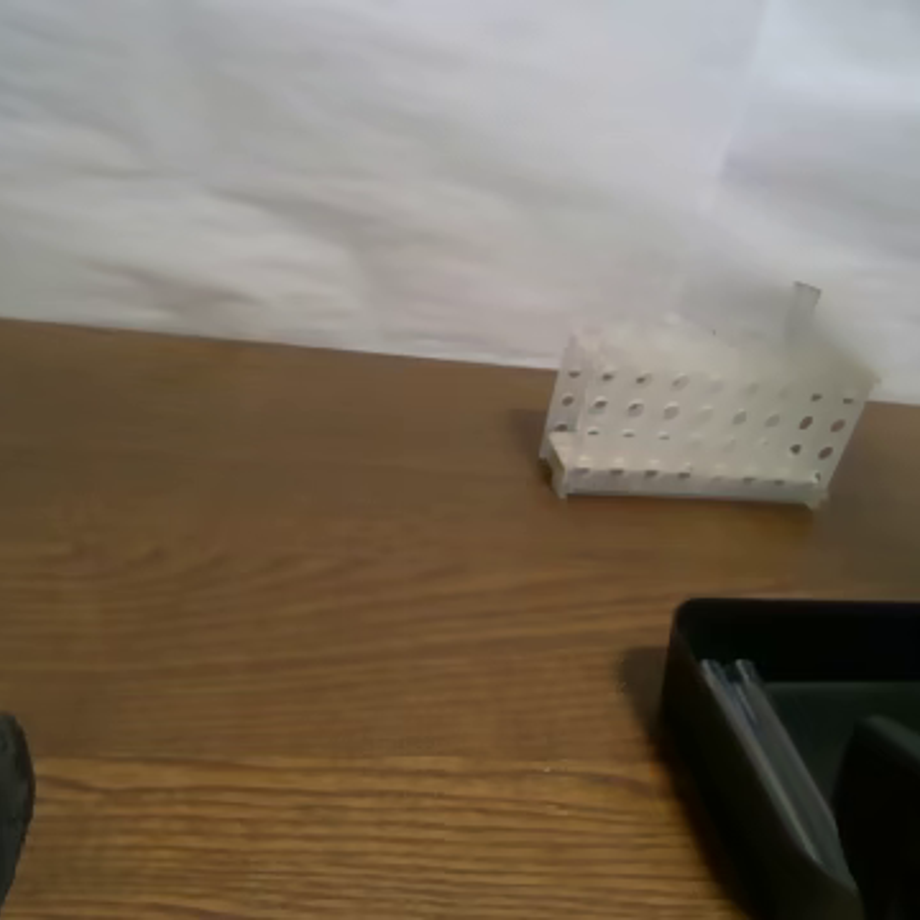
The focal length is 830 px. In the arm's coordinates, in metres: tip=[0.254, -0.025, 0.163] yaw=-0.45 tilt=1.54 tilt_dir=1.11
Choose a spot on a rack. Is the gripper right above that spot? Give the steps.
Rack: at (701, 420)
Where the gripper would land: below the image
Gap right in the image ≈ 0.156 m
Gap up in the image ≈ 0.383 m
Image right, in the arm's axes = (cos(yaw), sin(yaw)) = (cos(-0.45), sin(-0.45)) = (0.900, -0.435)
Image up, in the arm's axes = (-sin(yaw), cos(yaw)) = (0.435, 0.900)
Move = gap right × image right + gap up × image up = 0.156 × (0.900, -0.435) + 0.383 × (0.435, 0.900) = (0.307, 0.277) m
New position = tip + move = (0.254, -0.025) + (0.307, 0.277) = (0.561, 0.252) m
Distance to move = √(0.307² + 0.277²) = 0.413 m
Lined up (within 0.02 m)? 0.413 ≥ 0.02, so no
